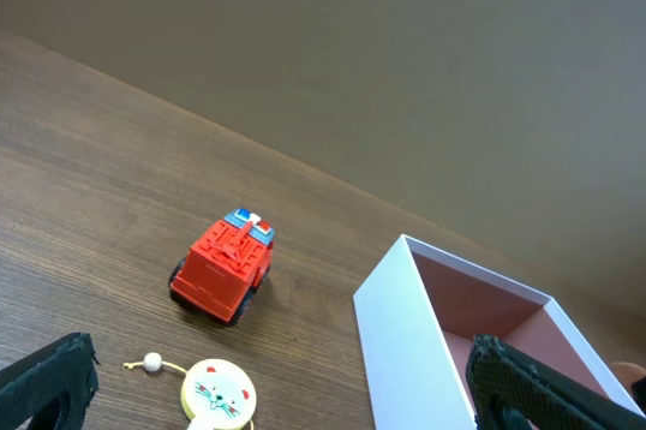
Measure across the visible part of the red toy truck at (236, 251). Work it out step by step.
True size ≈ 8.5 cm
Edge pixels: (197, 309), (259, 218)
Size in pixels = √((259 − 197)² + (309 − 218)²) = 110 px
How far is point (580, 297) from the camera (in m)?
0.709
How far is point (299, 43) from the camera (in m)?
0.535
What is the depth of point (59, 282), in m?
0.276
